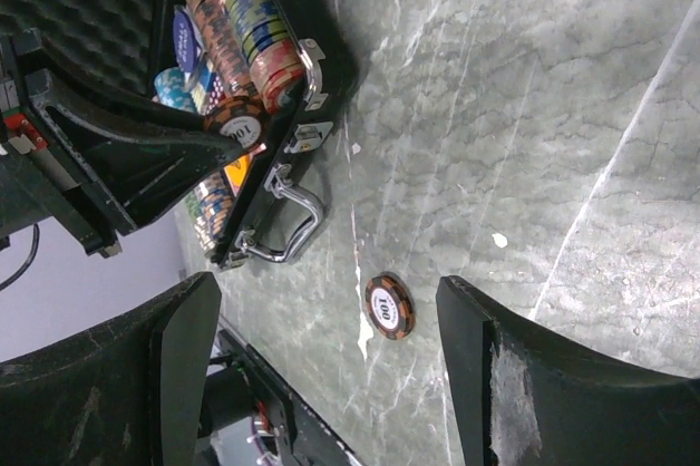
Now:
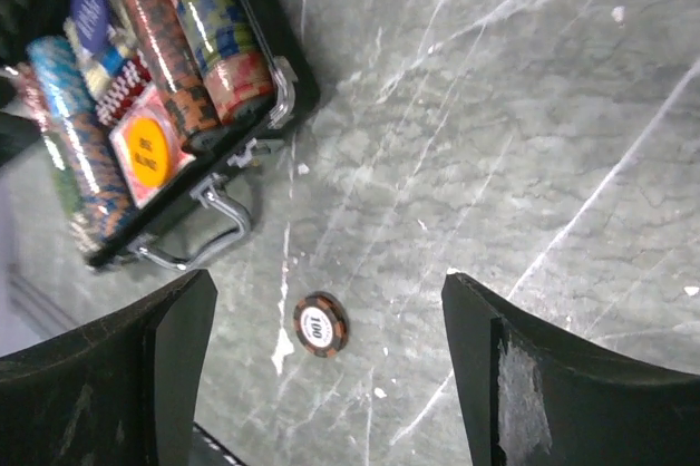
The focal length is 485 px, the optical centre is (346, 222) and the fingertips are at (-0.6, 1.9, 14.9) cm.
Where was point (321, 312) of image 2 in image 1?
[386, 293]
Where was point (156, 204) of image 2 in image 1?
[242, 200]
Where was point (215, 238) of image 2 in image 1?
[299, 227]
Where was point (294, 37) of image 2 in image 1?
[331, 18]
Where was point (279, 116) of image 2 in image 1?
[311, 96]
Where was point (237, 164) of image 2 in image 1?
[291, 151]
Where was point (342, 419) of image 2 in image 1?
[422, 406]
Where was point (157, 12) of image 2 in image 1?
[218, 23]
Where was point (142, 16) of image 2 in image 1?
[208, 29]
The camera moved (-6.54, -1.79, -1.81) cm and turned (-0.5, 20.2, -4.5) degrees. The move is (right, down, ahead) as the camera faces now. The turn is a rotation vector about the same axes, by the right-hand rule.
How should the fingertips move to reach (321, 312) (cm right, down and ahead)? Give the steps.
In image 1: (386, 293)
Lens distortion: small
Corrected for the turn = (386, 293) rotated by (0.5, -20.2, 4.5) degrees = (206, 287)
Disparity in x = 206 - 321 = -115 px
Pixels from centre = 206 - 346 = -140 px
Depth = (focal length * move right - pixels from centre * move ahead) / disparity = (485 * (-6.54) - (-140) * (-1.81)) / (-115) = (-3171.9 - 253.4) / (-115) = -3425.3 / (-115) = 29.8 cm
Right of the camera = (x - centre x) * depth / focal length = (321 - 346) * 29.8 / 485 = -1.5 cm
Down from the camera = (y - centre y) * depth / focal length = (312 - 222) * 29.8 / 485 = 5.5 cm
From the fingertips = (right, down, depth) - fingertips = (-1.5, 5.5, 29.8) - (-0.6, 1.9, 14.9) = (-0.9, 3.6, 14.9) cm
Between the fingers? no
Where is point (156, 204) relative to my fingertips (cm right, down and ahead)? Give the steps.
In image 1: (242, 200)
Lens distortion: small
Corrected for the turn = (242, 200) rotated by (0.5, -20.2, 4.5) degrees = (42, 175)
Disparity in x = 42 - 156 = -114 px
Pixels from centre = 42 - 346 = -304 px
Depth = (focal length * move right - pixels from centre * move ahead) / disparity = (485 * (-6.54) - (-304) * (-1.81)) / (-114) = (-3171.9 - 550.24) / (-114) = -3722.14 / (-114) = 32.7 cm
Right of the camera = (x - centre x) * depth / focal length = (156 - 346) * 32.7 / 485 = -12.8 cm
Down from the camera = (y - centre y) * depth / focal length = (204 - 222) * 32.7 / 485 = -1.2 cm
From the fingertips = (right, down, depth) - fingertips = (-12.8, -1.2, 32.7) - (-0.6, 1.9, 14.9) = (-12.2, -3.1, 17.8) cm
Between the fingers? no
